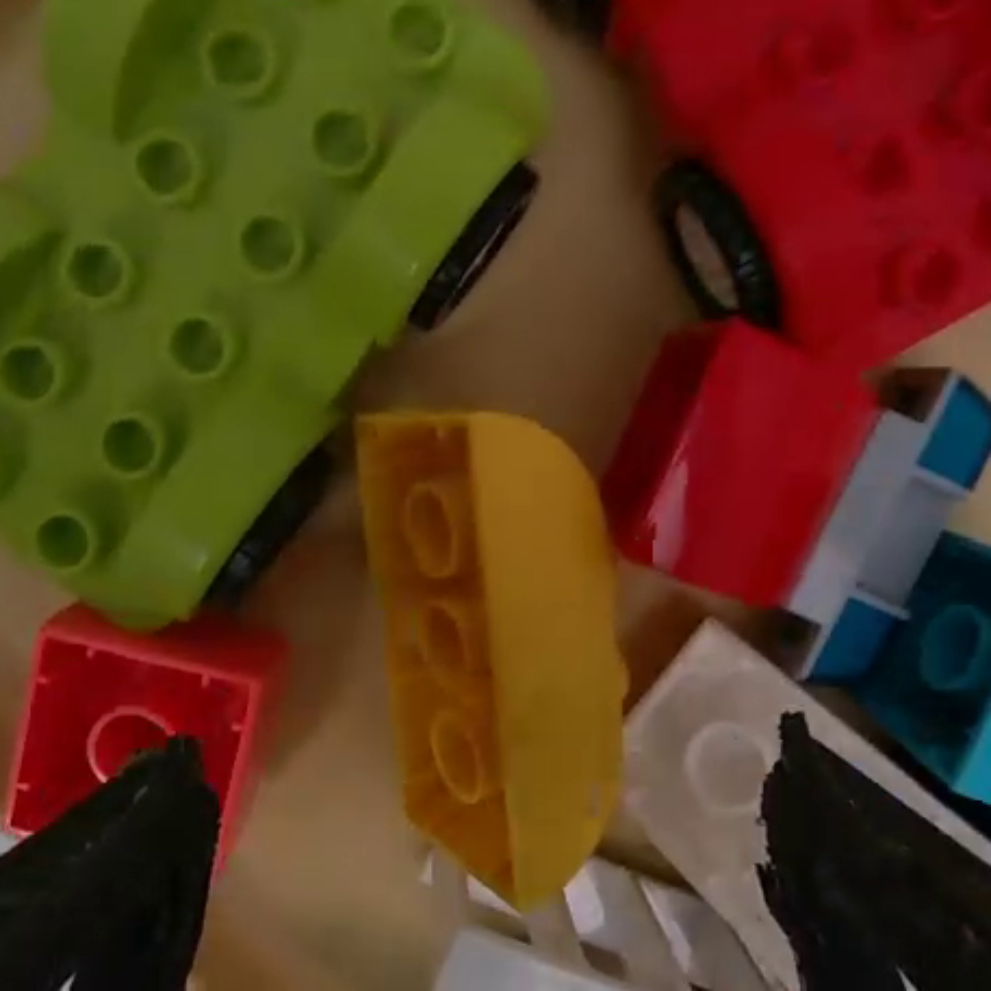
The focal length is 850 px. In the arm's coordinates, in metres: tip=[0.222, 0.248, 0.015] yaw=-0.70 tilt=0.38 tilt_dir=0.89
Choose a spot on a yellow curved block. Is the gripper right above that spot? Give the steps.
Yellow curved block: at (517, 645)
Going straight down, the gripper lands at: (484, 757)
Error right in the picture ≈ 0.004 m
Error up in the picture ≈ 0.014 m
Picture right, in the arm's axes = (cos(yaw), sin(yaw)) = (cos(-0.70), sin(-0.70)) = (0.765, -0.644)
Picture up, in the arm's axes = (-sin(yaw), cos(yaw)) = (0.644, 0.765)
Move = error right × picture right + error up × picture up = 0.004 × (0.765, -0.644) + 0.014 × (0.644, 0.765) = (0.012, 0.008) m
New position = tip + move = (0.222, 0.248) + (0.012, 0.008) = (0.234, 0.256) m
Distance to move = √(0.012² + 0.008²) = 0.014 m
Lined up (within 0.02 m)? 0.014 < 0.02, so yes
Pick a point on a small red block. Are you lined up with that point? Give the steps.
Small red block: at (137, 723)
Going straight down, the gripper lands at: (484, 757)
Error right in the picture ≈ -0.051 m
Error up in the picture ≈ -0.003 m
Picture right, in the arm's axes = (cos(yaw), sin(yaw)) = (cos(-0.70), sin(-0.70)) = (0.765, -0.644)
Picture up, in the arm's axes = (-sin(yaw), cos(yaw)) = (0.644, 0.765)
Move = error right × picture right + error up × picture up = -0.051 × (0.765, -0.644) + (-0.003) × (0.644, 0.765) = (-0.041, 0.031) m
New position = tip + move = (0.222, 0.248) + (-0.041, 0.031) = (0.181, 0.279) m
Distance to move = √((-0.041)² + 0.031²) = 0.051 m
Lined up (within 0.02 m)? 0.051 ≥ 0.02, so no
